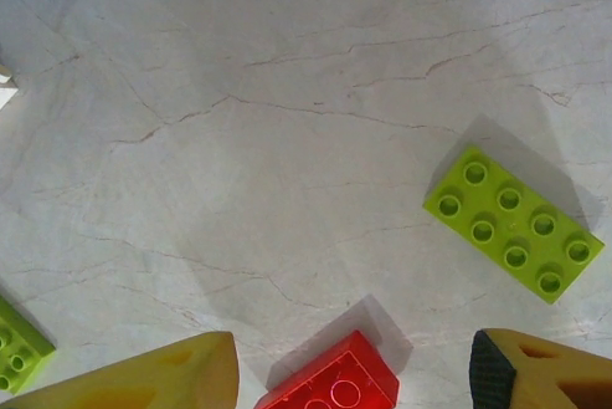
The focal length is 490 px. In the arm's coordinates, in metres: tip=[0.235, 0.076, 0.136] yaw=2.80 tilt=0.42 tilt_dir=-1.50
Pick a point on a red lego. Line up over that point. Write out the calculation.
Red lego: pixel (322, 402)
Going straight down, the gripper lands at: (403, 229)
Offset right in the picture ≈ -0.034 m
Offset up in the picture ≈ -0.074 m
Picture right, in the arm's axes = (cos(yaw), sin(yaw)) = (cos(2.80), sin(2.80)) = (-0.942, 0.335)
Picture up, in the arm's axes = (-sin(yaw), cos(yaw)) = (-0.335, -0.942)
Move = offset right × picture right + offset up × picture up = -0.034 × (-0.942, 0.335) + (-0.074) × (-0.335, -0.942) = (0.057, 0.058) m
Goal = tip + move = (0.235, 0.076) + (0.057, 0.058) = (0.292, 0.134) m
Length of the move = √(0.057² + 0.058²) = 0.081 m
Lined up to begin with (within 0.02 m)? 0.081 ≥ 0.02, so no
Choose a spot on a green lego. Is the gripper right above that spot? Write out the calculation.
Green lego: pixel (514, 224)
Going straight down, the gripper lands at: (403, 229)
Offset right in the picture ≈ 0.045 m
Offset up in the picture ≈ 0.007 m
Picture right, in the arm's axes = (cos(yaw), sin(yaw)) = (cos(2.80), sin(2.80)) = (-0.942, 0.335)
Picture up, in the arm's axes = (-sin(yaw), cos(yaw)) = (-0.335, -0.942)
Move = offset right × picture right + offset up × picture up = 0.045 × (-0.942, 0.335) + 0.007 × (-0.335, -0.942) = (-0.045, 0.008) m
Goal = tip + move = (0.235, 0.076) + (-0.045, 0.008) = (0.190, 0.084) m
Length of the move = √((-0.045)² + 0.008²) = 0.046 m
Lined up (within 0.02 m)? 0.046 ≥ 0.02, so no
